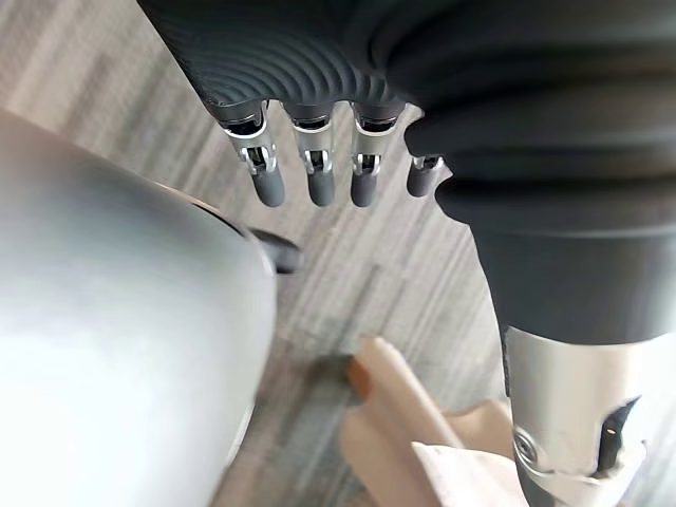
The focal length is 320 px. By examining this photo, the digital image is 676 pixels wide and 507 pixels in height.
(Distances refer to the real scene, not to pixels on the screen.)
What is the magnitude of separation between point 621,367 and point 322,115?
0.13m

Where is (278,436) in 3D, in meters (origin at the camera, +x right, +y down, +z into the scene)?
(-0.125, 0.315, 0.581)

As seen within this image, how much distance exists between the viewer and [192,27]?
0.07 m

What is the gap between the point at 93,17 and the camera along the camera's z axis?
1.570 feet

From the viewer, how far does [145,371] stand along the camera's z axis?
0.356 ft

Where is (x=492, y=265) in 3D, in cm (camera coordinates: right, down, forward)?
(3.2, 0.1, 7.1)

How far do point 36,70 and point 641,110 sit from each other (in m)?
0.72

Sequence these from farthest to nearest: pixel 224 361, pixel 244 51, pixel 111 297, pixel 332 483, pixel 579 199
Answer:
pixel 332 483, pixel 224 361, pixel 111 297, pixel 244 51, pixel 579 199

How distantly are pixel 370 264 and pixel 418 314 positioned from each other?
138 mm

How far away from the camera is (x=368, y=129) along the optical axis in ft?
0.46

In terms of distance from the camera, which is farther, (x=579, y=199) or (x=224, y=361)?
(x=224, y=361)

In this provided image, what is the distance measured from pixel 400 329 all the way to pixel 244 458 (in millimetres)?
365

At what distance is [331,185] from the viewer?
0.18m

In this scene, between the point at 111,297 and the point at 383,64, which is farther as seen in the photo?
the point at 111,297

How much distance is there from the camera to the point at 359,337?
0.60 m

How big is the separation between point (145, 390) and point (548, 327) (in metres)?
0.12

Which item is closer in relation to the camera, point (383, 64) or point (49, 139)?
point (383, 64)

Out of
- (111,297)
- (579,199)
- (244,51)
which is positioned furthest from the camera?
(111,297)

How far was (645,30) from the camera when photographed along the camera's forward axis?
4.0 centimetres

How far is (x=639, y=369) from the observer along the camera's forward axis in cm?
6.3

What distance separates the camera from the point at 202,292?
14.0cm

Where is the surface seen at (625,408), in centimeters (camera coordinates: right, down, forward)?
(5.9, 3.1, 6.7)

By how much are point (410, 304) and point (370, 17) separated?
58.5 cm
